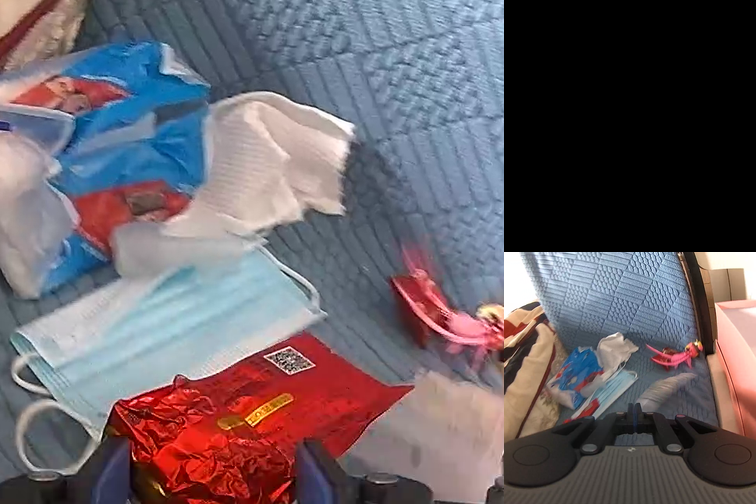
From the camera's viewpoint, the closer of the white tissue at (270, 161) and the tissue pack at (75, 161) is the tissue pack.
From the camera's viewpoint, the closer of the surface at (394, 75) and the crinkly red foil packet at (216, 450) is the crinkly red foil packet at (216, 450).
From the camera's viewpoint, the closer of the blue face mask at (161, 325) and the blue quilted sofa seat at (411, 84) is the blue face mask.
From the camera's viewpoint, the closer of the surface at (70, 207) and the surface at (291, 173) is the surface at (70, 207).
